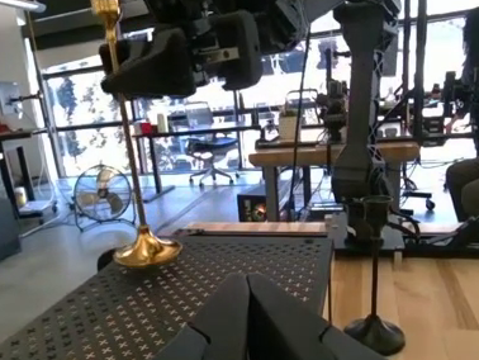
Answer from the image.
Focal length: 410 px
Q: Approach-axis distance from fingertips to the tall gold holder located at (152, 251), please. Use millimeters.
A: about 282 mm
Q: Quick one: is the tall gold holder located at (152, 251) leftward of the tool tip? Reply YES or NO.
A: YES
